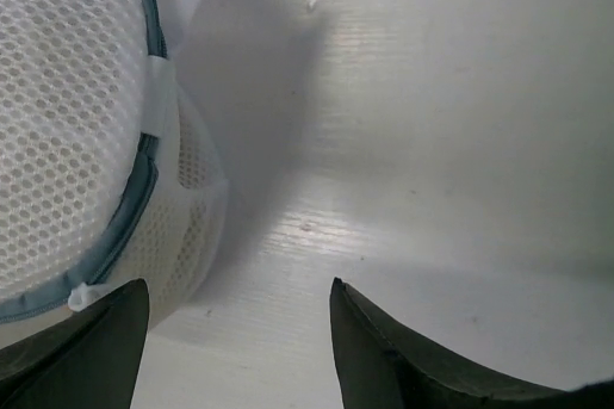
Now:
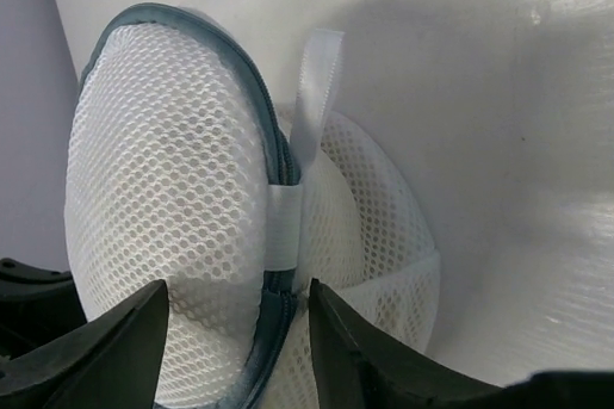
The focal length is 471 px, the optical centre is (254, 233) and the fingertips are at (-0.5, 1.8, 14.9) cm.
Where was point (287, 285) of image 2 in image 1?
[152, 153]
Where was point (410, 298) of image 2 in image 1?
[210, 213]
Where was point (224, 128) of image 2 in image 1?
out of view
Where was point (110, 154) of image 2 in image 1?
out of view
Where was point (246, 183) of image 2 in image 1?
[130, 47]
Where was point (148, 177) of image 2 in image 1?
[9, 28]
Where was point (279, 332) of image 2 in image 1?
[143, 195]
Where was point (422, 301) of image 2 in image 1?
[214, 217]
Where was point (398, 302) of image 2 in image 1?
[204, 213]
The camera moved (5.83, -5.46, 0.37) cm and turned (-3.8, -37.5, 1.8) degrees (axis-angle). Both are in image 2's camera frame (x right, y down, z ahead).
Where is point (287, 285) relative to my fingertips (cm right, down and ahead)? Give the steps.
Same point in image 1: (152, 153)
Lens distortion: small
Without the rotation = (152, 153) rotated by (3.8, 37.5, -1.8) degrees = (474, 110)
Disparity in x = 474 - 287 = 187 px
Pixels from centre = 474 - 254 = 220 px
Depth = (focal length × move right - pixels from centre × move ahead) / disparity = (471 × 5.83 - 220 × 0.37) / 187 = (2745.93 - 81.4) / 187 = 2664.53 / 187 = 14.2 cm
Right of the camera = (x - centre x) × depth / focal length = (287 - 254) × 14.2 / 471 = 1.0 cm
Down from the camera = (y - centre y) × depth / focal length = (285 - 233) × 14.2 / 471 = 1.6 cm
Offset = (right, down, depth) - fingertips = (1.0, 1.6, 14.2) - (-0.5, 1.8, 14.9) = (1.5, -0.2, -0.7) cm
Between the fingers? yes
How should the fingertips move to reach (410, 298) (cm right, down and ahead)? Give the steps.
Same point in image 1: (210, 213)
Lens distortion: small
Without the rotation = (210, 213) rotated by (3.8, 37.5, -1.8) degrees = (550, 170)
Disparity in x = 550 - 410 = 140 px
Pixels from centre = 550 - 254 = 296 px
Depth = (focal length × move right - pixels from centre × move ahead) / disparity = (471 × 5.83 - 296 × 0.37) / 140 = (2745.93 - 109.52) / 140 = 2636.41 / 140 = 18.8 cm
Right of the camera = (x - centre x) × depth / focal length = (410 - 254) × 18.8 / 471 = 6.2 cm
Down from the camera = (y - centre y) × depth / focal length = (298 - 233) × 18.8 / 471 = 2.6 cm
Offset = (right, down, depth) - fingertips = (6.2, 2.6, 18.8) - (-0.5, 1.8, 14.9) = (6.7, 0.8, 3.9) cm
Between the fingers? no
